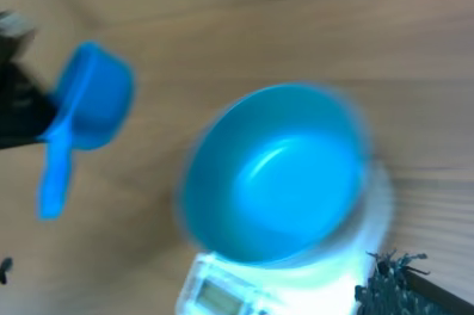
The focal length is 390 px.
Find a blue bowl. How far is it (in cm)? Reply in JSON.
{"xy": [272, 186], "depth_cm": 38.9}
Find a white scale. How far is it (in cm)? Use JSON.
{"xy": [264, 312], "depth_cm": 34.3}
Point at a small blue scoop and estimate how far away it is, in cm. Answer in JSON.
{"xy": [92, 97], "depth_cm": 29.8}
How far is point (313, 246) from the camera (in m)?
0.28
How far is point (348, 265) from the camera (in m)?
0.32
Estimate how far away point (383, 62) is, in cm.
43.8
